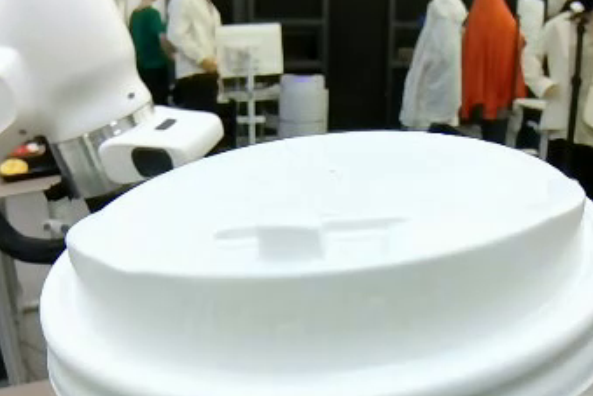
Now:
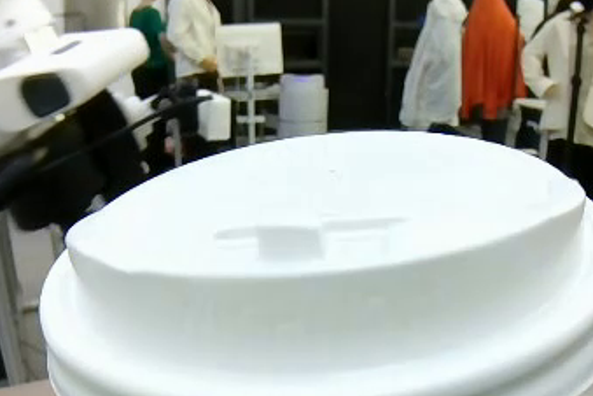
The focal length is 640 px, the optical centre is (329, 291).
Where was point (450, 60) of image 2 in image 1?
[450, 60]
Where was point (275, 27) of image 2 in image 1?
[275, 27]
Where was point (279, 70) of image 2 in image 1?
[279, 71]
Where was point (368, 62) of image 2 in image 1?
[368, 62]
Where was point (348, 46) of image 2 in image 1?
[349, 46]
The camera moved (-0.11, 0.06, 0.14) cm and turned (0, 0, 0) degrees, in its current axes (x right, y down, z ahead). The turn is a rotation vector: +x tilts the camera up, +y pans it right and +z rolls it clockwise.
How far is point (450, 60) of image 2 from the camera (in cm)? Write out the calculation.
Match in image 1: (450, 60)
Lens distortion: too large to triangulate
Depth by eye ≈ 341.7 cm
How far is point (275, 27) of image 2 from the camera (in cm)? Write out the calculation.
Match in image 1: (275, 27)
Lens distortion: too large to triangulate
Depth by eye ≈ 480.4 cm
